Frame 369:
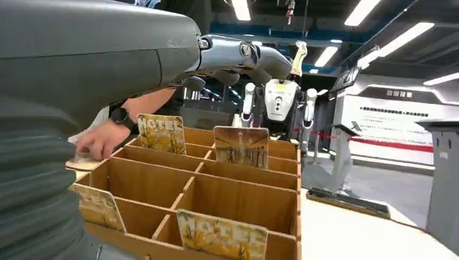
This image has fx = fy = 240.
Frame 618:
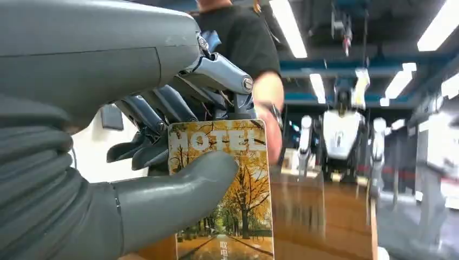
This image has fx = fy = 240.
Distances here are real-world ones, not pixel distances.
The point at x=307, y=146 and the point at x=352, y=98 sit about 1.6 feet from each other.
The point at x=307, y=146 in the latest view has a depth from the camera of 6.2 feet.
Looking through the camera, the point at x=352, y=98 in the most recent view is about 5.8 feet away.
